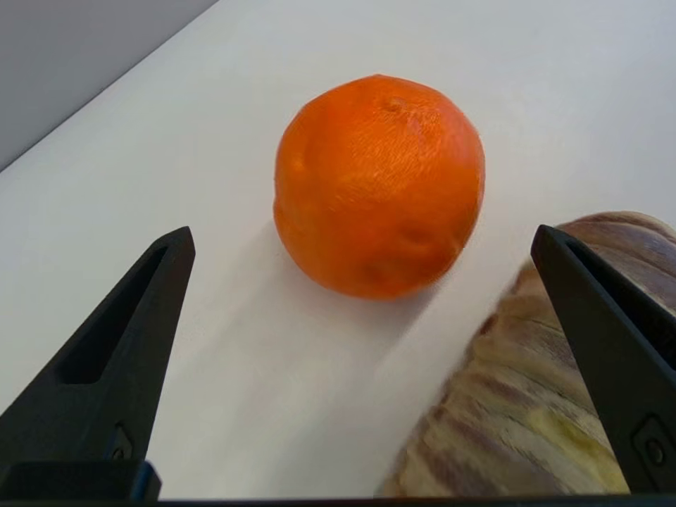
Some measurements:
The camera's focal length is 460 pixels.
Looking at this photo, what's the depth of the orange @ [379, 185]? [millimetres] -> approx. 132mm
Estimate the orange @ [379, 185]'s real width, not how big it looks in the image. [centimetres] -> approx. 6.8cm
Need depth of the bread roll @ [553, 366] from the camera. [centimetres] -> approx. 14.2cm
